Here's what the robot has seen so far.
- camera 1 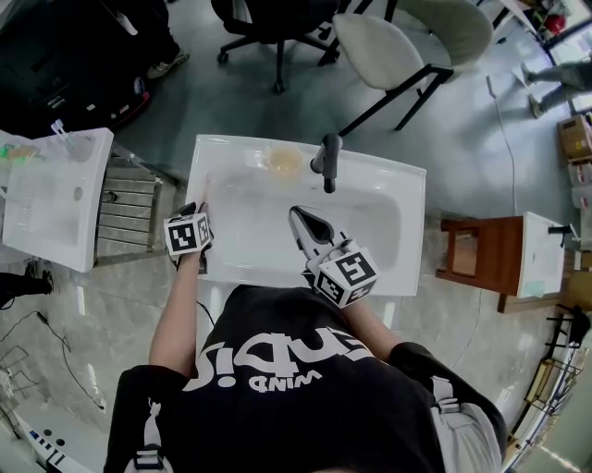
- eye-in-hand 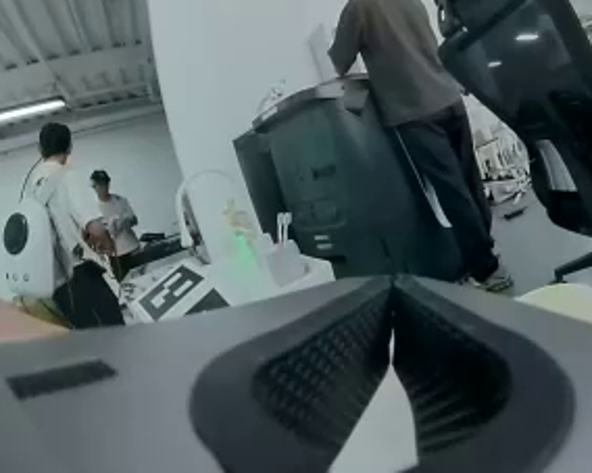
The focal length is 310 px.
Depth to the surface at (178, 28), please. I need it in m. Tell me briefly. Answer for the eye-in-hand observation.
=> 1.31 metres.
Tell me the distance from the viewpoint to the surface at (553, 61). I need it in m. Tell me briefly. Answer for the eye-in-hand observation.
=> Roughly 0.43 metres.
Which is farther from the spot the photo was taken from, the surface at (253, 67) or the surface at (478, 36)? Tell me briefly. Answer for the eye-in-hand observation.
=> The surface at (253, 67).
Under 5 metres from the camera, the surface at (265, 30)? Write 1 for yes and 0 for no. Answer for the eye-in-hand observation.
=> 1
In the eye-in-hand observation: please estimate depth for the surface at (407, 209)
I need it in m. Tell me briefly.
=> About 1.23 metres from the camera.
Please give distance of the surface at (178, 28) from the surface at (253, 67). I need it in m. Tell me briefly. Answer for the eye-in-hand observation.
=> Just about 1.02 metres.
